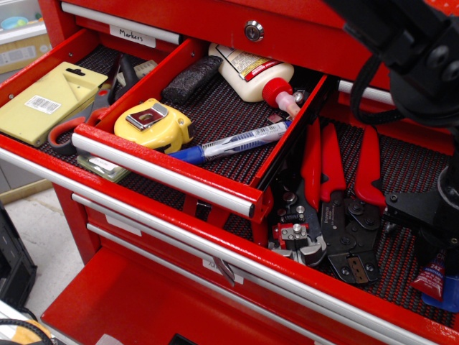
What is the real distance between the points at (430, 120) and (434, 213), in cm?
17.0
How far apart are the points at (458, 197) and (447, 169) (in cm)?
1.9
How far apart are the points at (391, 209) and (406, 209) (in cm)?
1.5
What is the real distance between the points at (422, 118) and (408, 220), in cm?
18.4
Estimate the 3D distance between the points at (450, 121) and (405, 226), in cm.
19.5
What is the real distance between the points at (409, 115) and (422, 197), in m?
0.170
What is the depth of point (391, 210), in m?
0.349
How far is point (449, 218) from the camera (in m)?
0.305
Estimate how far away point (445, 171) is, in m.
0.295
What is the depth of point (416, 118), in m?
0.186
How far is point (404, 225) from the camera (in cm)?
35.1
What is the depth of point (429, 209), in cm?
32.9
